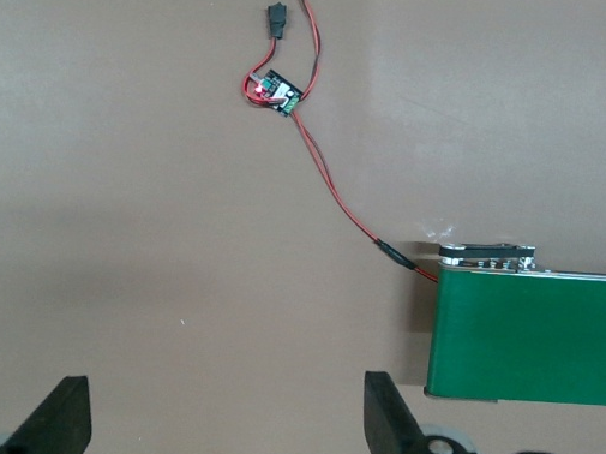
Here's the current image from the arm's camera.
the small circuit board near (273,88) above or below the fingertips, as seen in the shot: above
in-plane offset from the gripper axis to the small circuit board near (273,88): 0.026 m right, 0.169 m up
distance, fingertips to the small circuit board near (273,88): 0.437 m
